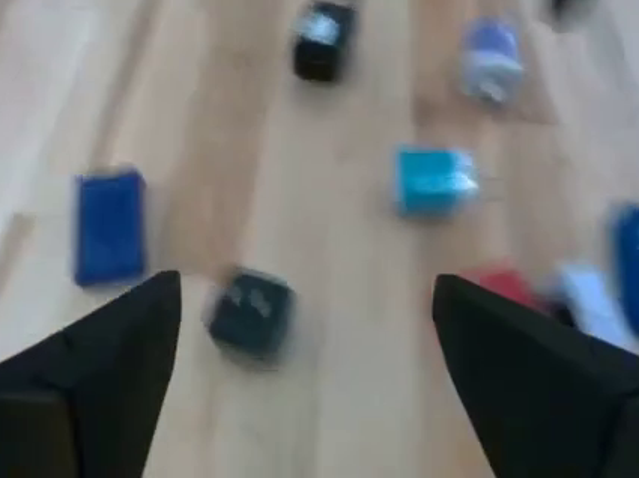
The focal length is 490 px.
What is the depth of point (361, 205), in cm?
26.4
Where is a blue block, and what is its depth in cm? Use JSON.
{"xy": [110, 236], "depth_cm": 24.6}
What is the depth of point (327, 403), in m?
0.216
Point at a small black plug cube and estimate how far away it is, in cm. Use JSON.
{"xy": [325, 32], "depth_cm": 28.3}
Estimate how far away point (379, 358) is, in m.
0.224
